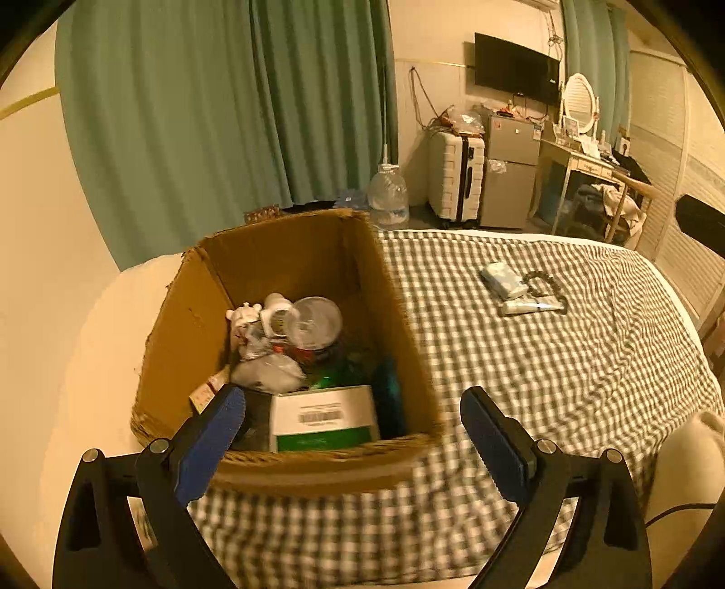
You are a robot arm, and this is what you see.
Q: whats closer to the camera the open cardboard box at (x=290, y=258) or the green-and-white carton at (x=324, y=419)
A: The closer one is the green-and-white carton.
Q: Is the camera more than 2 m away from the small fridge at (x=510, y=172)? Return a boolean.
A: false
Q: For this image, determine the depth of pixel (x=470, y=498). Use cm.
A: Looks like 21.2 cm.
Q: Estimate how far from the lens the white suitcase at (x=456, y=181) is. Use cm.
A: It's roughly 147.0 cm from the lens.
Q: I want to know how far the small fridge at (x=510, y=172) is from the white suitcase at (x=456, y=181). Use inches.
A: About 15.3 in, straight-line.
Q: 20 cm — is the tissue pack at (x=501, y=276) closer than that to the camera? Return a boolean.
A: false
